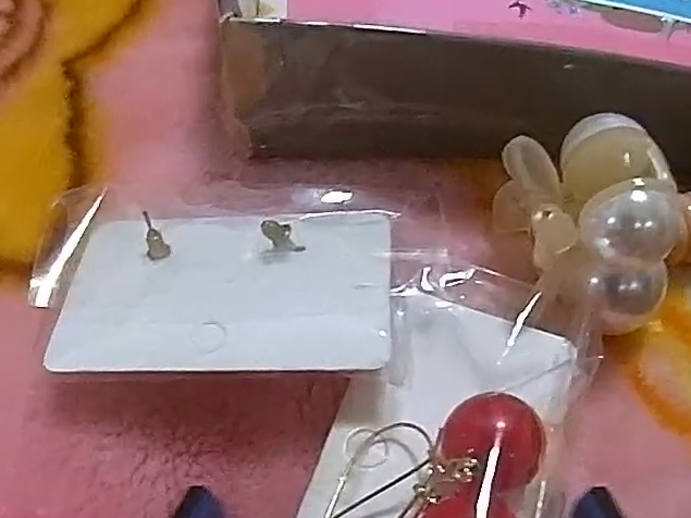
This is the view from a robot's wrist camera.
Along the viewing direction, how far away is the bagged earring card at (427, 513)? 100 mm
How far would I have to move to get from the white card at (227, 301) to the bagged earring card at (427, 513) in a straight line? 52 mm
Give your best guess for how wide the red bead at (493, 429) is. 17 mm
